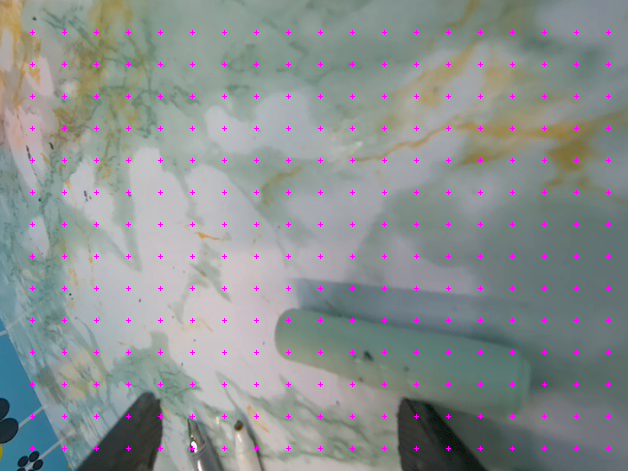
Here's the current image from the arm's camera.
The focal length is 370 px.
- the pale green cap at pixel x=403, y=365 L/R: right
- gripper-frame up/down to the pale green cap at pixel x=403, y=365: up: 1.9 centimeters
